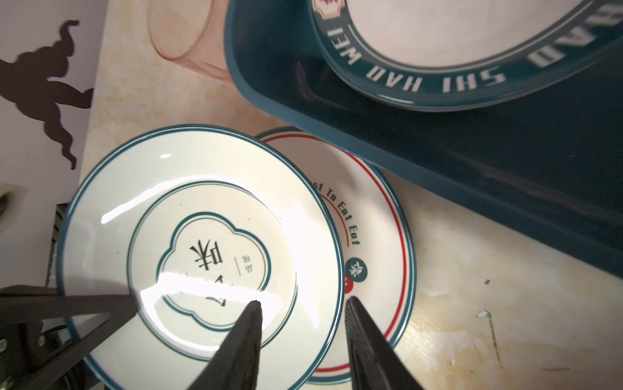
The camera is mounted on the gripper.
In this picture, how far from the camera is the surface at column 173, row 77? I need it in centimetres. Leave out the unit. 28.2
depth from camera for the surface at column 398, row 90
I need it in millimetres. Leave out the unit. 134
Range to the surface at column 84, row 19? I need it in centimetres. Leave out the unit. 37.8
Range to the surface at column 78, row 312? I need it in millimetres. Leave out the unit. 149
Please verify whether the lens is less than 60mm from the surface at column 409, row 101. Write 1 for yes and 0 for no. 0
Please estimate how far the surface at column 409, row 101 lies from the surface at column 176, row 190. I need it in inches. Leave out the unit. 6.5
